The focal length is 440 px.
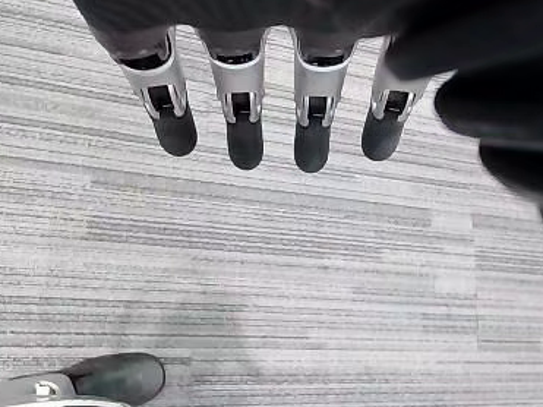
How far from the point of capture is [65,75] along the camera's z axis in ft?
2.084

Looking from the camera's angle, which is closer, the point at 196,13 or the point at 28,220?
the point at 196,13

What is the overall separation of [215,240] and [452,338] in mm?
397

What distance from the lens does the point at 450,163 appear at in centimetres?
75.4

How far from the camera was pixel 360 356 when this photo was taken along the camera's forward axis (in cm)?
62.5

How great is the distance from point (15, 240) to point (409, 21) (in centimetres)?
59.9

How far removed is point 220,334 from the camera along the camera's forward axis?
1.930ft

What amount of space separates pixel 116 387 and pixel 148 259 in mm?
163

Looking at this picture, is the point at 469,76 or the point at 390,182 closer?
the point at 469,76

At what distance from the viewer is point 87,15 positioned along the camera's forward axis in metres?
0.091

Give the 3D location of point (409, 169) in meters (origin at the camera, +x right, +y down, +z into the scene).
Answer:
(0.225, -0.054, 0.730)

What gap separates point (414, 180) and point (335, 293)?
0.233 meters

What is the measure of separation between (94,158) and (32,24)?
0.636 feet

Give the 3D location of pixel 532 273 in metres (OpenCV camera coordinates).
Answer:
(0.448, 0.119, 0.739)

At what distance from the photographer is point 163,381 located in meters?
0.546

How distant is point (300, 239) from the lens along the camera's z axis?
652 mm

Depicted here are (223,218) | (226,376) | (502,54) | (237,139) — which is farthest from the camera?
(223,218)

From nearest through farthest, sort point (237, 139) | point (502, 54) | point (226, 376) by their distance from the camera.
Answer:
1. point (502, 54)
2. point (237, 139)
3. point (226, 376)

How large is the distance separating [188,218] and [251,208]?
8.9 cm

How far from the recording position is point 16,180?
1.920 ft

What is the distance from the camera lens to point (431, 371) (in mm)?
645

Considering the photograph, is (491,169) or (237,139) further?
(237,139)

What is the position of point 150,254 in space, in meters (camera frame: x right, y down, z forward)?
(-0.158, 0.068, 0.596)
